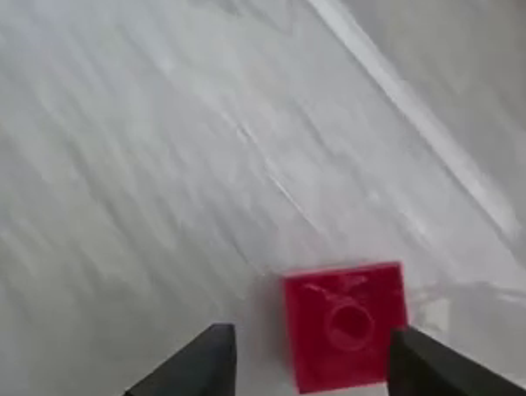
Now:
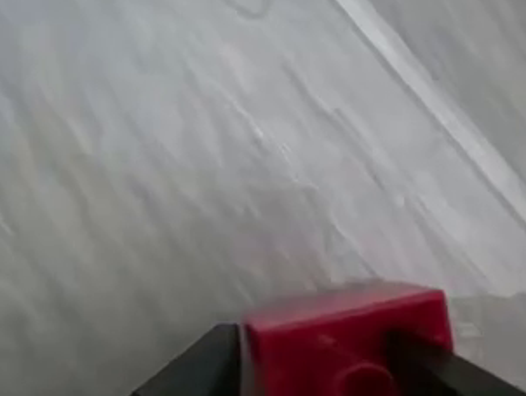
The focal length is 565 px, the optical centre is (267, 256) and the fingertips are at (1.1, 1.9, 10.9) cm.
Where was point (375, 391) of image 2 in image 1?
[359, 323]
